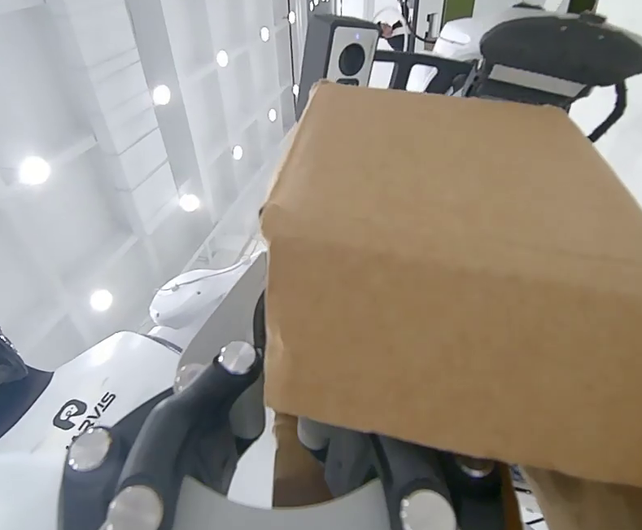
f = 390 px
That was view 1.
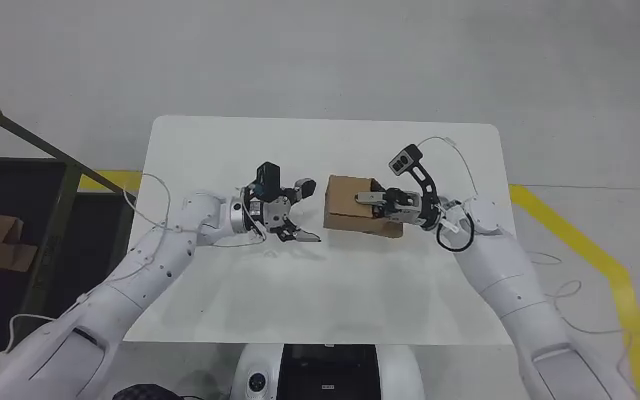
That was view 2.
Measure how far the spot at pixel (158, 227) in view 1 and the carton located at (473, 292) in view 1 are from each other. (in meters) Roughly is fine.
5.1 m

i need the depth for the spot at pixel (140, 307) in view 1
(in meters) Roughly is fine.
4.6 m

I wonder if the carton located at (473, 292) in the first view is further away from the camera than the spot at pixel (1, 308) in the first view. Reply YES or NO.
NO

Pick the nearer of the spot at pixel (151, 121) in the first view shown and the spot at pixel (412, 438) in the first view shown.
the spot at pixel (412, 438) in the first view shown

